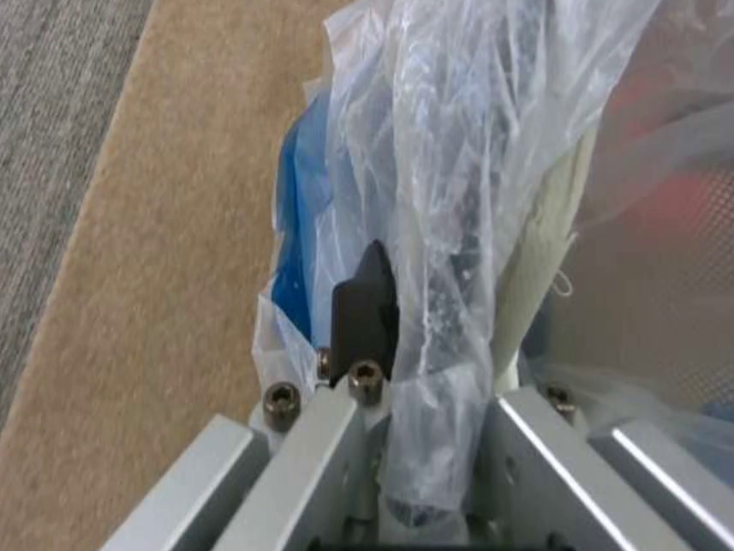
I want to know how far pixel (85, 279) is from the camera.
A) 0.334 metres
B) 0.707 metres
A

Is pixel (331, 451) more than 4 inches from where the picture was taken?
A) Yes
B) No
B

